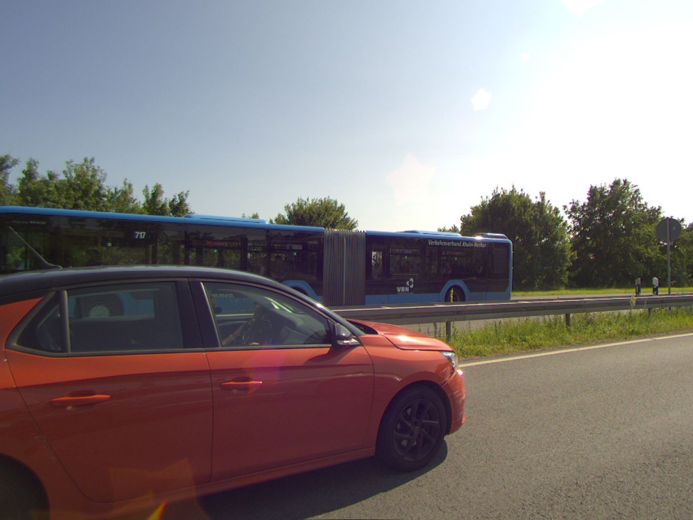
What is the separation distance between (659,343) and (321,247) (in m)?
11.0

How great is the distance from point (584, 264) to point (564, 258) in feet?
29.1

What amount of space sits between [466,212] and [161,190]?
39565mm

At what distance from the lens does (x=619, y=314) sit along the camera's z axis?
12667 mm

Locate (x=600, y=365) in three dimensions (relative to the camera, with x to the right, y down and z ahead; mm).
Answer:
(3956, 1584, 6526)

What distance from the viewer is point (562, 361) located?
6.89 m

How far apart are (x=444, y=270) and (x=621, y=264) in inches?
1725

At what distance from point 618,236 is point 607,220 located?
267 centimetres

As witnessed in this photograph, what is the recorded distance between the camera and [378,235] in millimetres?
14850

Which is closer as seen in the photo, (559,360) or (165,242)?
(559,360)

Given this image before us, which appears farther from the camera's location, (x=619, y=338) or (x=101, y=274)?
(x=101, y=274)

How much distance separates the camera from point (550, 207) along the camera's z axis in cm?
4423

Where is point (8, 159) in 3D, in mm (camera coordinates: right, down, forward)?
(-15822, -4508, 20438)

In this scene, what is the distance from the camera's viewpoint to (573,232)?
5189 cm

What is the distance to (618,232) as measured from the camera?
48.2 metres

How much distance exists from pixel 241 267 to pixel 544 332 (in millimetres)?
8183

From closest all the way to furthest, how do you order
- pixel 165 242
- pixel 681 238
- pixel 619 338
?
pixel 619 338
pixel 165 242
pixel 681 238

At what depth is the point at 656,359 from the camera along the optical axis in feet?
22.6

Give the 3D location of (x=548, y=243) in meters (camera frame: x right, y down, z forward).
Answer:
(19.38, -1.52, 40.34)

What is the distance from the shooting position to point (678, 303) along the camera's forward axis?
12.8m

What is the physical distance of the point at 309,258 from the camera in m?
16.0

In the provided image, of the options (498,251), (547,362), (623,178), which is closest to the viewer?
(547,362)

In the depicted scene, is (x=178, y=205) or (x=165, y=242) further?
(x=178, y=205)
